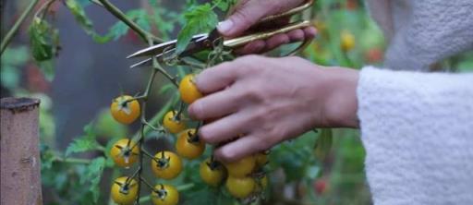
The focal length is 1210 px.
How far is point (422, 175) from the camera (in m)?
0.998
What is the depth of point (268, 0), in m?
1.087
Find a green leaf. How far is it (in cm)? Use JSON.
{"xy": [43, 45], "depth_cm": 122.4}
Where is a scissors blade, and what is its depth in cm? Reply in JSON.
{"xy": [161, 47], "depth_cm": 105.7}
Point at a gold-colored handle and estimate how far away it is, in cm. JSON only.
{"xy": [264, 34], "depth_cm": 107.8}
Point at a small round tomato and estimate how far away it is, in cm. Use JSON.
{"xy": [166, 164], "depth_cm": 102.3}
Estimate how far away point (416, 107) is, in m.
0.988
